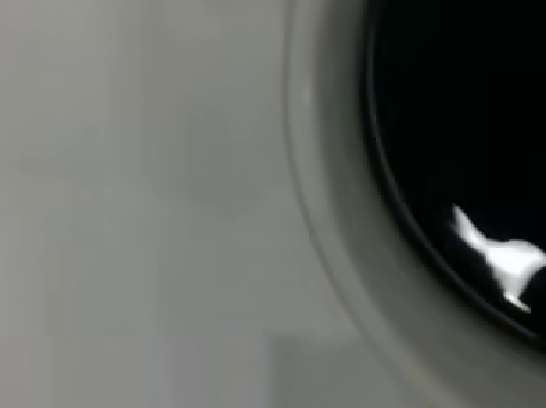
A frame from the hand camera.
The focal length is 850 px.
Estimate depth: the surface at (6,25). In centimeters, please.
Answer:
20.6 cm
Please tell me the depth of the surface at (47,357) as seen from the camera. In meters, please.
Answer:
0.230 m
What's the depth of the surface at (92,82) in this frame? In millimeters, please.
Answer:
204 mm
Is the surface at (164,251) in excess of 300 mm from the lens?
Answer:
nope
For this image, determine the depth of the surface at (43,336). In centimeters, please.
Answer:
22.9 cm
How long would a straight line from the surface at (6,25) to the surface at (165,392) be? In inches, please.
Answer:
3.9 in
